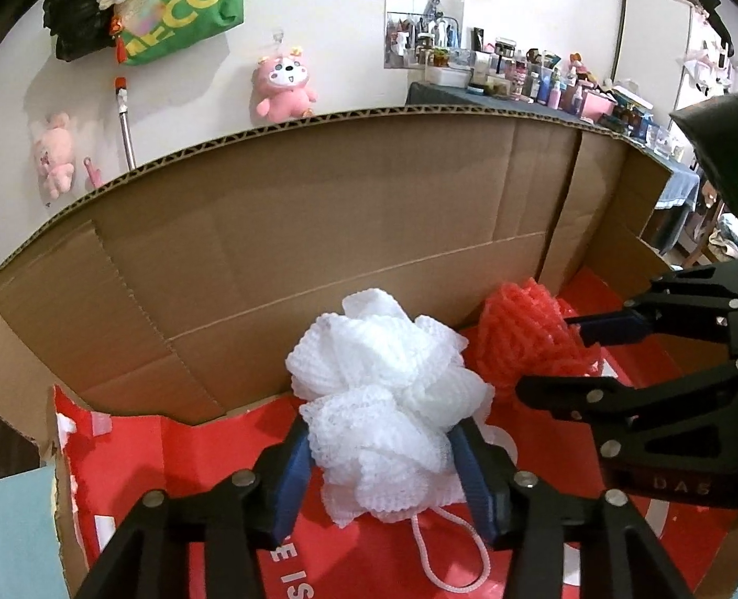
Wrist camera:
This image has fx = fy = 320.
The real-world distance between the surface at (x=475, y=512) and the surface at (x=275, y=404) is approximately 12.1 cm.
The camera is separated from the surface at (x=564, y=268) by 19.9 cm.
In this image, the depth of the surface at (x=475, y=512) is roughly 6.9 cm.
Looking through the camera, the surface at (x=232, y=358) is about 13.5 cm away.
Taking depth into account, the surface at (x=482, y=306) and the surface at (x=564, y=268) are 7.6 cm apart.
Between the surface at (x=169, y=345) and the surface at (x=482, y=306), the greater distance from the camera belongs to the surface at (x=482, y=306).
